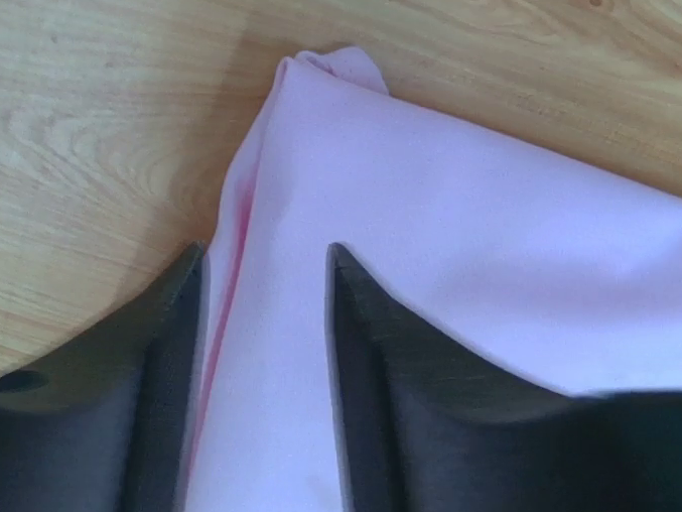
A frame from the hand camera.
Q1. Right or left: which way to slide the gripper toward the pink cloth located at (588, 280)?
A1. right

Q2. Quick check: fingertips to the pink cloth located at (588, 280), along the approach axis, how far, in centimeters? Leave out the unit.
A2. 2.6

